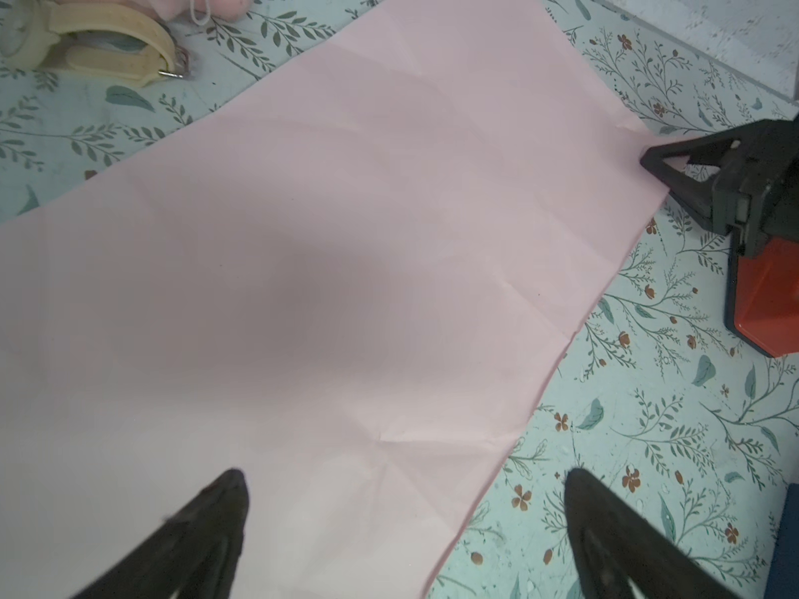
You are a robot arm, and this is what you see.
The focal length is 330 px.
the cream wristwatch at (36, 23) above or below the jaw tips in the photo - Above.
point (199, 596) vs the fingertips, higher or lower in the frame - Lower.
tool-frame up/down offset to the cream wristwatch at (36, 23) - Up by 12.5 cm.
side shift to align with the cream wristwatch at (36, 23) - Left by 17.2 cm.
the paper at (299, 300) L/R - Left.
